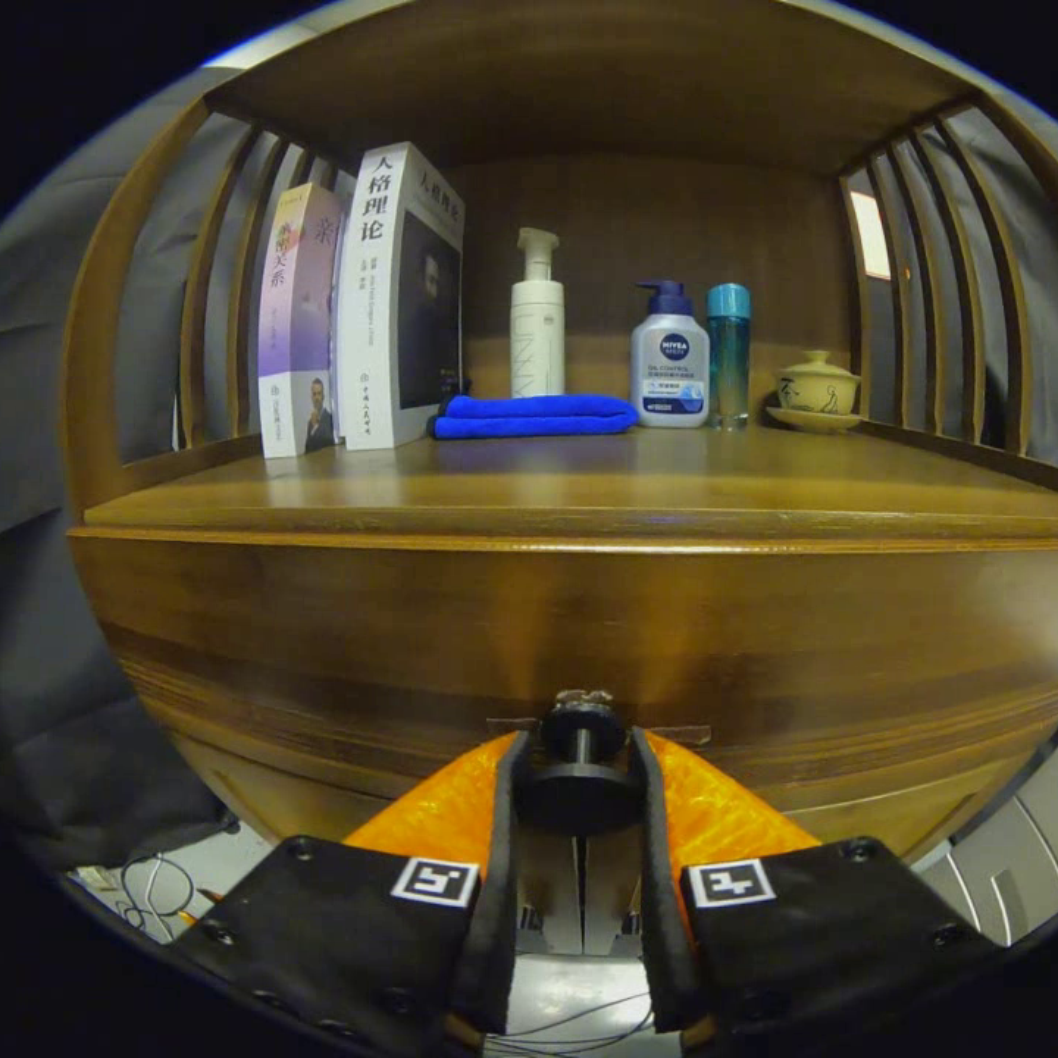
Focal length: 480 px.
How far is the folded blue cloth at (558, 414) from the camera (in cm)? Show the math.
Real span ≈ 13.4 cm
Endpoints: (436, 418), (638, 413)
Span in pixels = √((638 - 436)² + (418 - 413)²) = 202 px
Distance = focal length × real span / span in pixels = 480 × 13.4 / 202 = 31.8 cm
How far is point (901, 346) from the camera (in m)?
0.32
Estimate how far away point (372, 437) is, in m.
0.27
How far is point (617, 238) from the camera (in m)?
0.39
